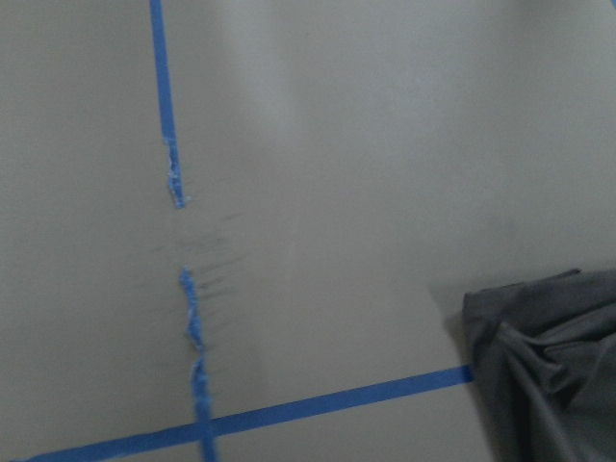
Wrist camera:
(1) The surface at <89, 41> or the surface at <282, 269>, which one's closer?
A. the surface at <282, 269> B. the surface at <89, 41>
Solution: A
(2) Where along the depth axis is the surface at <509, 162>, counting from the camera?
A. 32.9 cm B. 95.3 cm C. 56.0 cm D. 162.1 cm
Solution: A
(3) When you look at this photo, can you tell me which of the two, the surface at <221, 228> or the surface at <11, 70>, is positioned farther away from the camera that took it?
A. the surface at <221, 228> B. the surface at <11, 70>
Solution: B
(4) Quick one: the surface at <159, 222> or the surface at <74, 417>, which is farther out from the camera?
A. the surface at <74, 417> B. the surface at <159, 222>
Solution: B
